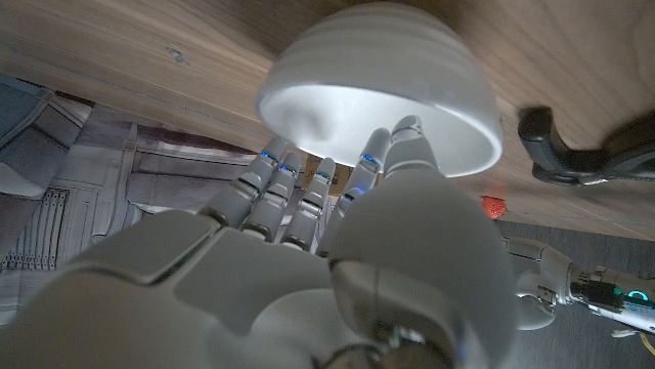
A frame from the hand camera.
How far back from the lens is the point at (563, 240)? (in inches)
62

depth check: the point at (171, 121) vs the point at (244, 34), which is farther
point at (171, 121)

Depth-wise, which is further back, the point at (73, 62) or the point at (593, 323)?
point at (593, 323)

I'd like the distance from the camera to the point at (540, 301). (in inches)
14

